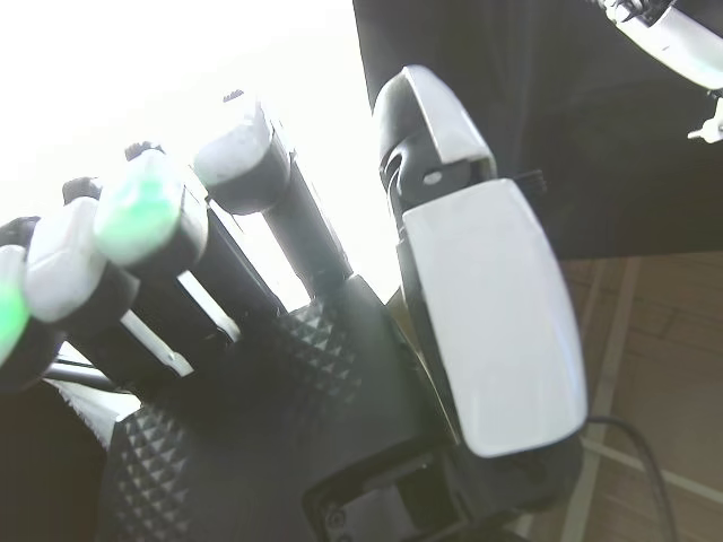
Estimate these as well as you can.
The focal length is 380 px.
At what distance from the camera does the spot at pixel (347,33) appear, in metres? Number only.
0.496
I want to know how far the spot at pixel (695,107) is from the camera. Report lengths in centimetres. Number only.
77.4
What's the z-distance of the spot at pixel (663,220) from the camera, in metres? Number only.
0.985
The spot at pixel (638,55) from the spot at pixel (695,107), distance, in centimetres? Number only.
18.7
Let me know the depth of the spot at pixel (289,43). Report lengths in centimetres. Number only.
43.7
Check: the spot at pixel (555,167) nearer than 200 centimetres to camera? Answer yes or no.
yes
